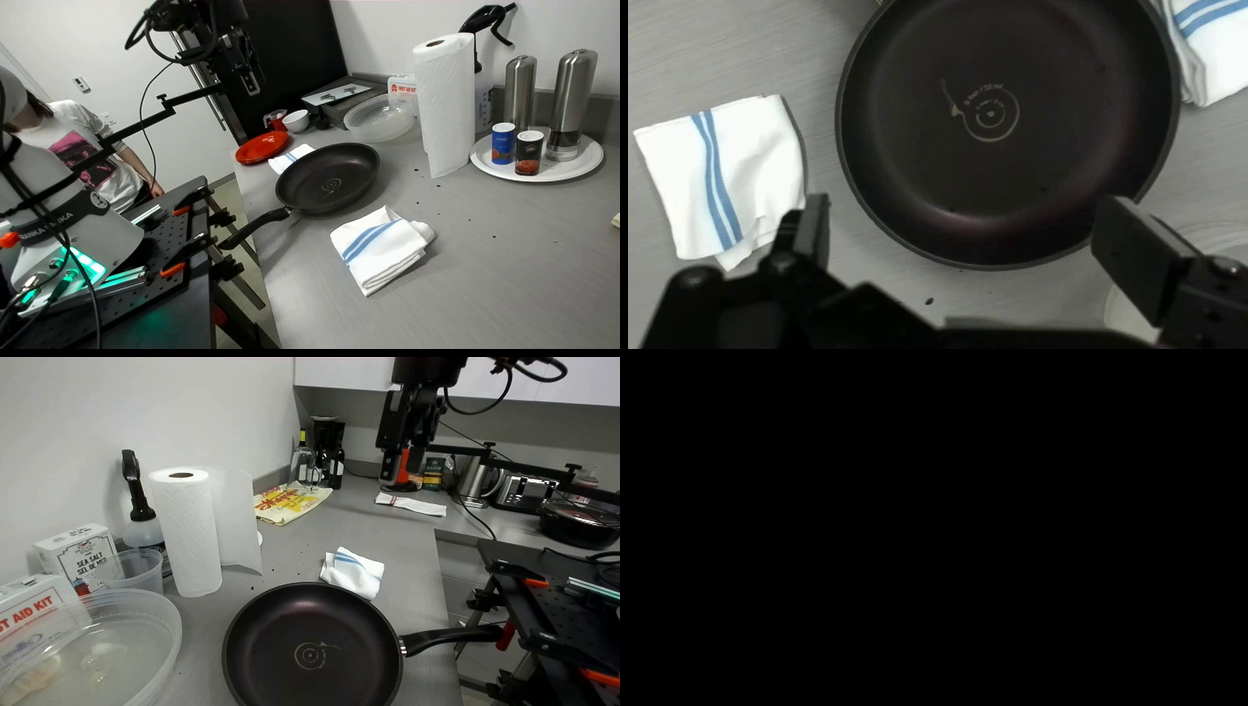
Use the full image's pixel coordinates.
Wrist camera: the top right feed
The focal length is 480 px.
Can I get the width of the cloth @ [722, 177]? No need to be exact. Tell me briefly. The real-world width of the cloth @ [722, 177] is close to 161 mm.
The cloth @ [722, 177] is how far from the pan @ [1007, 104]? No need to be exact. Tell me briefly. The distance of the pan @ [1007, 104] from the cloth @ [722, 177] is about 288 mm.
